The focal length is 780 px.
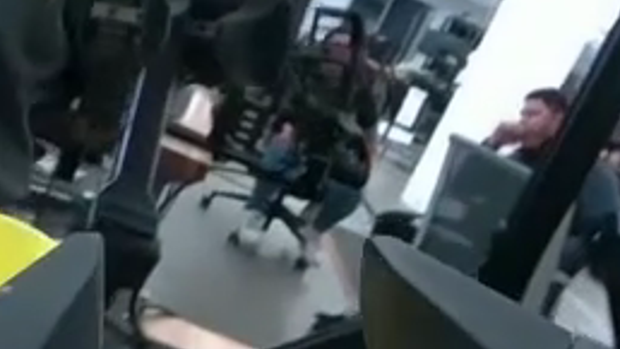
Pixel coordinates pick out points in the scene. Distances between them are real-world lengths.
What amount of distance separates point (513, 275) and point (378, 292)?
71.0 cm

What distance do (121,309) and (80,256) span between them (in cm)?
71.3

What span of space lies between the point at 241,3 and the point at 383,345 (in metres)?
0.47

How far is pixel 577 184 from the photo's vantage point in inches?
30.20

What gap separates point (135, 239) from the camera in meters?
0.74

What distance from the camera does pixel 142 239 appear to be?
73.9 cm

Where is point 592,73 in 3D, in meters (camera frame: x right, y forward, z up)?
(0.251, 0.756, 0.093)

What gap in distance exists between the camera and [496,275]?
78.6 centimetres

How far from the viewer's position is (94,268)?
9.2cm

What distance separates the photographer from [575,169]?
2.506ft

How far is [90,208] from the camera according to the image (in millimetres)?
736

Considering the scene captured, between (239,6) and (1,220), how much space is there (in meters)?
0.23

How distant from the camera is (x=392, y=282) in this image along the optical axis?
3.84 inches

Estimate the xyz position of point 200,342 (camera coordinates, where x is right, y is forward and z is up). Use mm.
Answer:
(-120, 839, -181)

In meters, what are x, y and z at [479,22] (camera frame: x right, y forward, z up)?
(0.965, 4.753, 0.892)

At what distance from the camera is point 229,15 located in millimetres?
544
